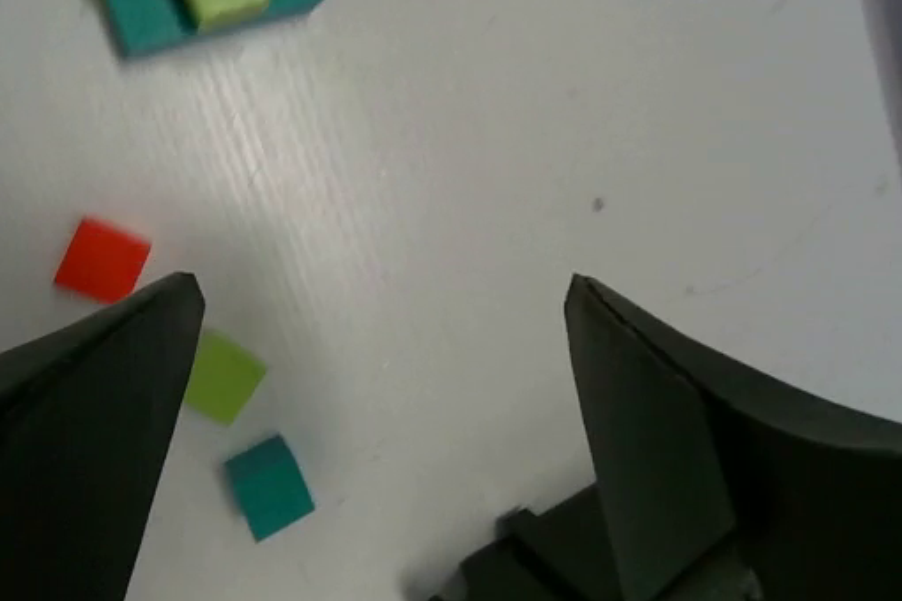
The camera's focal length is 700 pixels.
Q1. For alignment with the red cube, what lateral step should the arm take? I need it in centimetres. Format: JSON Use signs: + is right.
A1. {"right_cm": -9.8}

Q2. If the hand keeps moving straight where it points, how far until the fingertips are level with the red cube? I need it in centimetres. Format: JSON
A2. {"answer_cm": 5.5}

